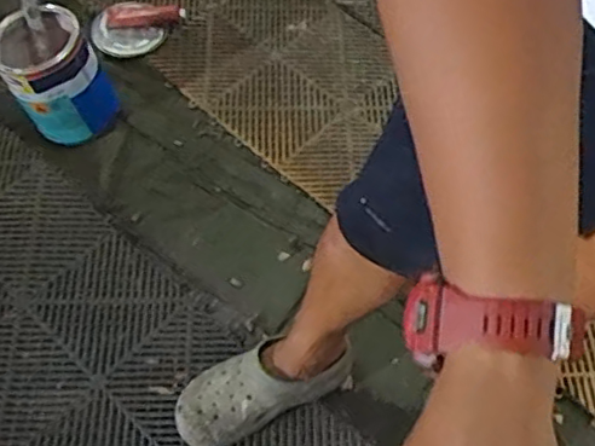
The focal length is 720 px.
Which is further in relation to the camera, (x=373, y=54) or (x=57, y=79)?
(x=373, y=54)

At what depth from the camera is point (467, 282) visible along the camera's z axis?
30.7cm

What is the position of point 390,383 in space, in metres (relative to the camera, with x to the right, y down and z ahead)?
(0.150, 0.260, 1.166)

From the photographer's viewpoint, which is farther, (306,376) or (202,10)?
(202,10)

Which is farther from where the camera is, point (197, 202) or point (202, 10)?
point (202, 10)

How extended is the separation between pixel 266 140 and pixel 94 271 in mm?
418

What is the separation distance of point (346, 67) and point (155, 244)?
21.91 inches

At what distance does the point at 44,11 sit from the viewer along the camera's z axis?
1294mm

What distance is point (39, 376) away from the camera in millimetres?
1150

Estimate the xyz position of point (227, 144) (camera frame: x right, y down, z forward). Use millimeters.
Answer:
(-136, -155, 1416)

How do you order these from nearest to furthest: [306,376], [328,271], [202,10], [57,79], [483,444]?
[483,444], [328,271], [306,376], [57,79], [202,10]

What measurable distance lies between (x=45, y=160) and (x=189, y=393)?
22.01 inches

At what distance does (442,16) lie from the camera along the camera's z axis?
0.29 meters

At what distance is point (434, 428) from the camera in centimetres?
30.7

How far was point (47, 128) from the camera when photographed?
1339mm

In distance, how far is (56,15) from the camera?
52.28 inches

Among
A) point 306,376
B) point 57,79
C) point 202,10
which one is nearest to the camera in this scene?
point 306,376

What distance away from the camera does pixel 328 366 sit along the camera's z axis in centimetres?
111.0

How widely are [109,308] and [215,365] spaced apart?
22.4 centimetres

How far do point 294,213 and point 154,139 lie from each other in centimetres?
31.4

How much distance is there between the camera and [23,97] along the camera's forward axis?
1.25 m

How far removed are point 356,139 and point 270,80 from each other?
0.23 metres

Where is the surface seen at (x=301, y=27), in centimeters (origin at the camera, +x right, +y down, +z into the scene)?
(1.0, -43.1, 158.5)
